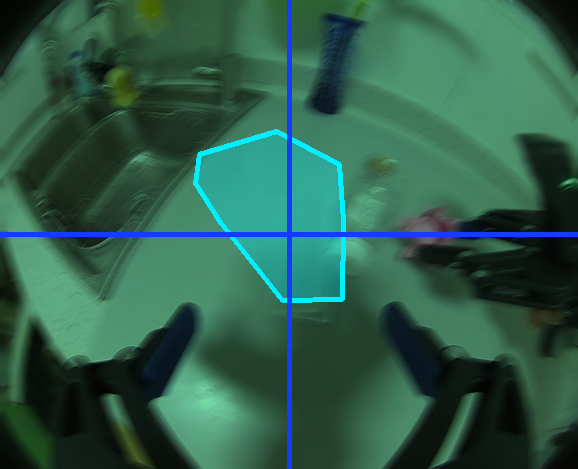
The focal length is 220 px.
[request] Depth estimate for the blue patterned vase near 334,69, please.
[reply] approximately 25 centimetres
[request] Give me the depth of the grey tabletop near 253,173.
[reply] approximately 24 centimetres
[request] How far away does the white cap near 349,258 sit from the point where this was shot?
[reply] approximately 16 centimetres
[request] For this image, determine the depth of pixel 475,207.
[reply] approximately 27 centimetres
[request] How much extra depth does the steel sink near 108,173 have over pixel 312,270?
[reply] approximately 17 centimetres
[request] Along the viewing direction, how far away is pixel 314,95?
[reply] approximately 30 centimetres
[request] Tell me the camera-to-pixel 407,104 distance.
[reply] approximately 29 centimetres
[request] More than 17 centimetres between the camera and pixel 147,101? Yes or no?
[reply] yes
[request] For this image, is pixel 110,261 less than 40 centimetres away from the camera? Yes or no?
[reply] yes
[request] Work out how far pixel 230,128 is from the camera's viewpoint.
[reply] approximately 27 centimetres
